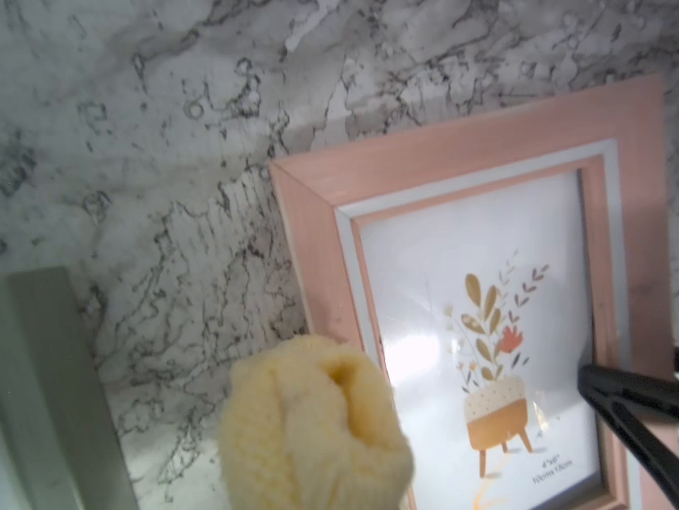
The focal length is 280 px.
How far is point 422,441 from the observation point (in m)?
0.119

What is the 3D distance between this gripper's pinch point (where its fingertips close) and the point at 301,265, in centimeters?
4.9

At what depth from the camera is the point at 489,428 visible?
12.4 centimetres

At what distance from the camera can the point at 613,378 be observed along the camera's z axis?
0.382 ft

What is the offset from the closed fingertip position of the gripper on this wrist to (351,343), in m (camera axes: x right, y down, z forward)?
(0.007, -0.022, 0.007)

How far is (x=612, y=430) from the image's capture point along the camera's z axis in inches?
4.75

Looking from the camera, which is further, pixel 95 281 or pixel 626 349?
pixel 626 349

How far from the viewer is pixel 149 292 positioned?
9.8 cm

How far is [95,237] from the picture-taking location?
93mm

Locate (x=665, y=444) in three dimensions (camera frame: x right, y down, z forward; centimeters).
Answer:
(11.6, 6.3, 10.4)

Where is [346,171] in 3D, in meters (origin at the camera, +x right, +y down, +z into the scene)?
(0.002, -0.026, 0.095)

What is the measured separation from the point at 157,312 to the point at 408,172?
10.0cm

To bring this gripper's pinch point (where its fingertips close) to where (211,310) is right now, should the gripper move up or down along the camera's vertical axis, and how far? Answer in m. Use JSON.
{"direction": "up", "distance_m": 0.033}

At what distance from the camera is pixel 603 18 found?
11.7 centimetres

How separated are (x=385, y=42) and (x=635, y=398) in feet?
0.512

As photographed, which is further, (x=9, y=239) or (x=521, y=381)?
(x=521, y=381)

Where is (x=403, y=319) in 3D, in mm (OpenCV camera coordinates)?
(25, 24, 111)

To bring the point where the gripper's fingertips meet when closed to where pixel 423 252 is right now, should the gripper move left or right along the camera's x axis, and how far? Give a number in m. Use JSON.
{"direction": "right", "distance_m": 0.035}

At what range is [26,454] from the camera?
0.083 meters

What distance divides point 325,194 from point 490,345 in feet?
0.293

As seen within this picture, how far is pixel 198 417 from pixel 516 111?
157 mm

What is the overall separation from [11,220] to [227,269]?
6.7cm

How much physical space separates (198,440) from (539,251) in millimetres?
139

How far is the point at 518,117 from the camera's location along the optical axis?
102 millimetres

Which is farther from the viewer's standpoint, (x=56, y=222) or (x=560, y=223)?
(x=560, y=223)
